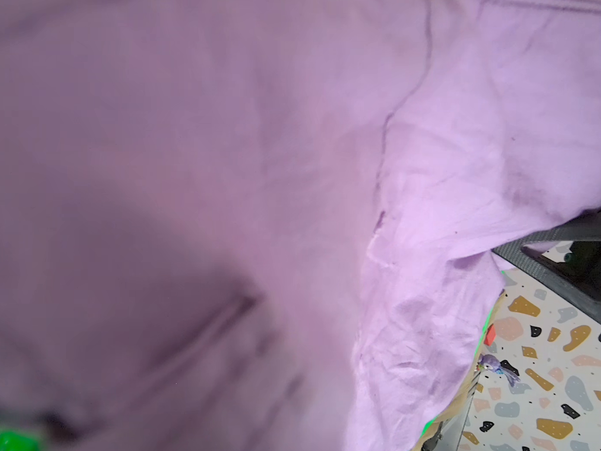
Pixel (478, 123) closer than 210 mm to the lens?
yes
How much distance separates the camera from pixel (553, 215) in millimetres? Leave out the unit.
152
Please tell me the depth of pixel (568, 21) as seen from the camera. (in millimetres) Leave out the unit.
109
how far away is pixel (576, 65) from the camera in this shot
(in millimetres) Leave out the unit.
115
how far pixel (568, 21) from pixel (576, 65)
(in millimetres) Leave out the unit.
15
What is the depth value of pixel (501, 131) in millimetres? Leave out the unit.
111
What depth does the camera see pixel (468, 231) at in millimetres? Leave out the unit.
137
